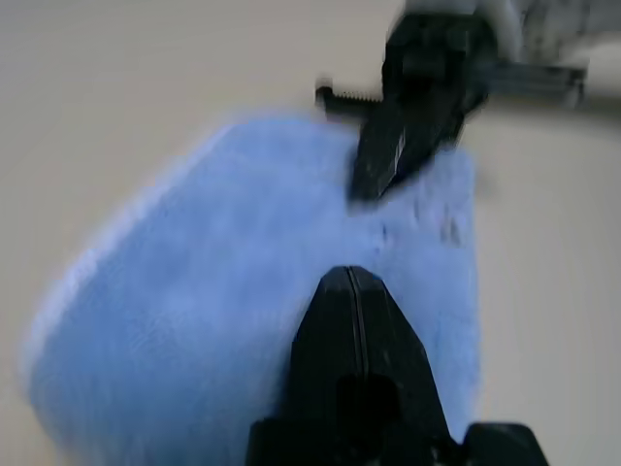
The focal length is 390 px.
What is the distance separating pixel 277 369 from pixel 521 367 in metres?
0.092

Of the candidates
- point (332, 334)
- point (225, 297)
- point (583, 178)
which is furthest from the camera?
point (583, 178)

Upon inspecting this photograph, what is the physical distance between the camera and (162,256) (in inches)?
5.56

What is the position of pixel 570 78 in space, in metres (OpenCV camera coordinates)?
(0.111, -0.067, 0.163)

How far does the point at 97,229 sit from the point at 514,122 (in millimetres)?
244

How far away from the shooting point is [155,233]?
0.149m

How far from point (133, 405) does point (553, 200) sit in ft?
0.683

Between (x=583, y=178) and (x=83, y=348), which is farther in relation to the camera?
(x=583, y=178)

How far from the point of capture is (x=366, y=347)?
0.084m

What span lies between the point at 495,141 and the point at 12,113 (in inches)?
11.32

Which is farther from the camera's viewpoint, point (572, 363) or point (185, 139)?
point (185, 139)

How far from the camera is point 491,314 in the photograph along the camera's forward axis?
155 millimetres

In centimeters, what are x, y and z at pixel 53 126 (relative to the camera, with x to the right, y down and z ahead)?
(-14.8, -6.2, 21.9)

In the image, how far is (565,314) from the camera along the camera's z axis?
0.156m

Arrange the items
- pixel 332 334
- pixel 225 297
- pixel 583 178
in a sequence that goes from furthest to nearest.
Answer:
pixel 583 178 → pixel 225 297 → pixel 332 334

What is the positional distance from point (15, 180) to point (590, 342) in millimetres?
269

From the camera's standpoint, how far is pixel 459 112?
0.176 m

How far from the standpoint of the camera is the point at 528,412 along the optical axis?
5.17 inches

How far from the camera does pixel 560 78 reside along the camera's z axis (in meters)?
0.164

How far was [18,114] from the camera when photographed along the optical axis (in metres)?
0.226

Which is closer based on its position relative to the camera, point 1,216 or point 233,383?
point 233,383

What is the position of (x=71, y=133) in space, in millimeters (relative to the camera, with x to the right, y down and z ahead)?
(-135, -57, 214)

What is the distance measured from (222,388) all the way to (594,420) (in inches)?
4.93
